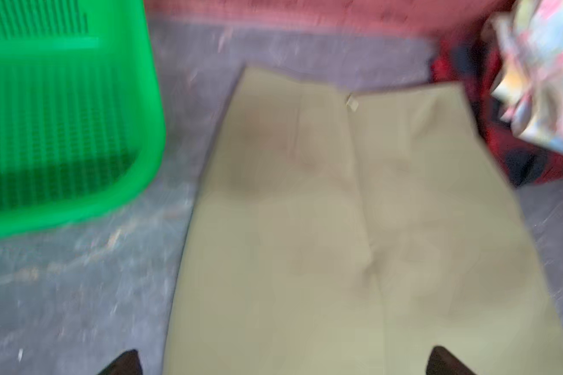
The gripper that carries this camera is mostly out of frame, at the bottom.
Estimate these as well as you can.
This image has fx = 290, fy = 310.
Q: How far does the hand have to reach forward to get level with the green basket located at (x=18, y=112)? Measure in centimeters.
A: Around 26.0 centimeters.
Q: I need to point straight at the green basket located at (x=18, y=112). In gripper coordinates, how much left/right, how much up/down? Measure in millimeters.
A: Left by 281 millimeters, up by 26 millimeters.
